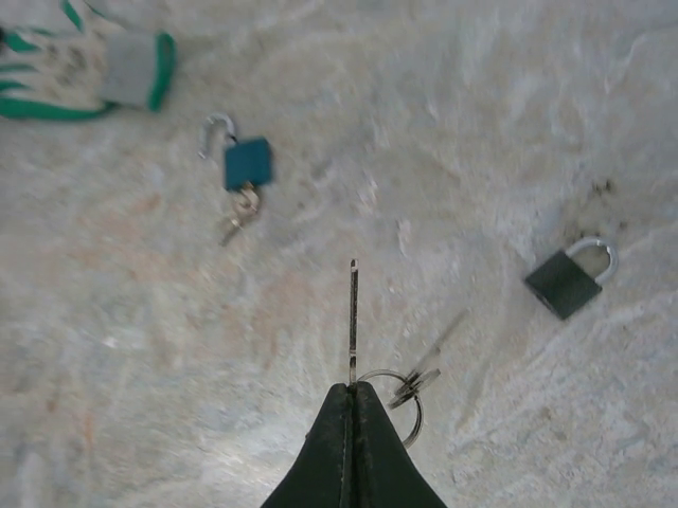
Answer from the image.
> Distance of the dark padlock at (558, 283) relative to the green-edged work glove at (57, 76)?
It comes to 46.7 cm.
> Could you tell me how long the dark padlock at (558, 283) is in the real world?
Roughly 5.5 cm.
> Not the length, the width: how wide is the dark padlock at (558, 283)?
3.1 cm, roughly.
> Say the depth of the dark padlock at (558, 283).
Maybe 23.8 cm.
